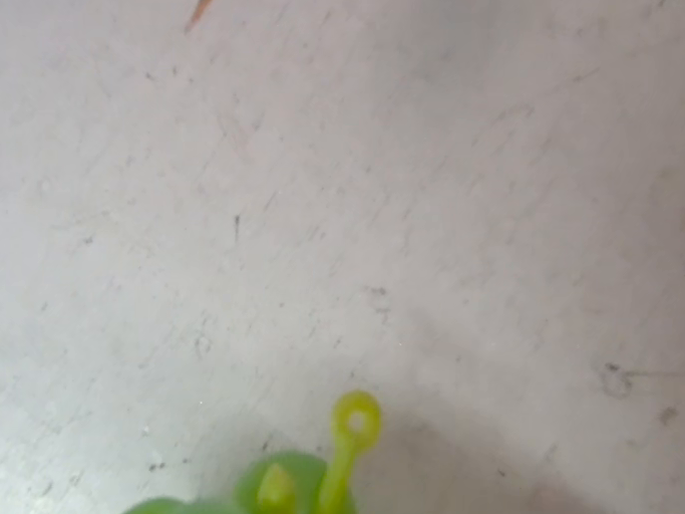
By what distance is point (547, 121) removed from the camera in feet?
0.393

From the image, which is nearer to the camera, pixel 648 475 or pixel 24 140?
pixel 648 475

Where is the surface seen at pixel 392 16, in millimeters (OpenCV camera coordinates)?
(8, -39, 127)

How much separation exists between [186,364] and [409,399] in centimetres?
3.9

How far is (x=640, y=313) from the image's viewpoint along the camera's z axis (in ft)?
0.367

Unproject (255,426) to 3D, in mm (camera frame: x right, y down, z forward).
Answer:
(-16, 28, 114)

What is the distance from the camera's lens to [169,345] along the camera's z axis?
11.8 cm

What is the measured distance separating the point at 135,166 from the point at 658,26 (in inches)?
3.61

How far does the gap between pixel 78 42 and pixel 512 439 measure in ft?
0.348

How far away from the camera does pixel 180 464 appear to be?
11.3 cm

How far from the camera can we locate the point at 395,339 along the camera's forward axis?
0.114 m

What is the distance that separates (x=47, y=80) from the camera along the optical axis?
0.131 meters

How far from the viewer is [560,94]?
4.75 inches

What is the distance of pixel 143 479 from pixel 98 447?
0.034 ft

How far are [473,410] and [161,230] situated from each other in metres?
0.062

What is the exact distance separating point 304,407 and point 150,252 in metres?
0.039

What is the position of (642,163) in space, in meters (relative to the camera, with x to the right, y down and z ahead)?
(0.047, -0.013, 0.117)

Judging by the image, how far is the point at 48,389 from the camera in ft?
0.389

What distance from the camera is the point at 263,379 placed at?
11.5 cm
